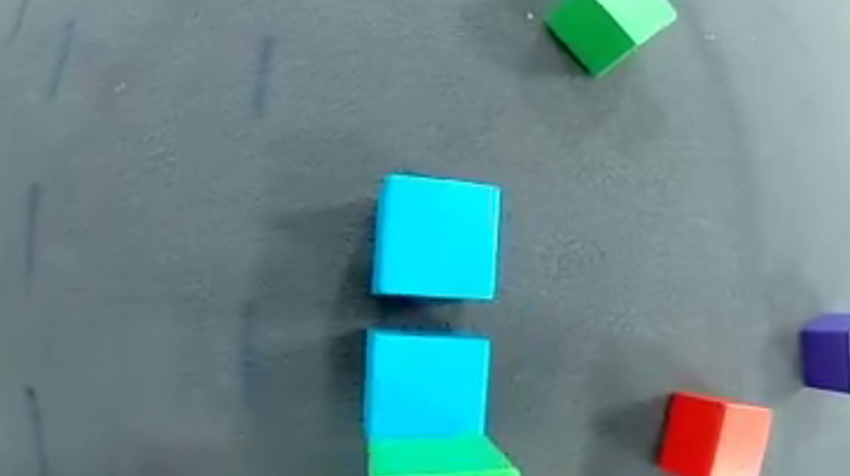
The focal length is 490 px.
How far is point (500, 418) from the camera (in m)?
0.157
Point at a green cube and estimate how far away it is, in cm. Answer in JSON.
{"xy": [612, 10], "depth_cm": 13.3}
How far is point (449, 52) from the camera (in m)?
0.153
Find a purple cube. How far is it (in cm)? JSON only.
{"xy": [841, 344], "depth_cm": 16.5}
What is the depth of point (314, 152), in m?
0.144
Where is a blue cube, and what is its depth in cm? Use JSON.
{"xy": [435, 222], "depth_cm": 12.3}
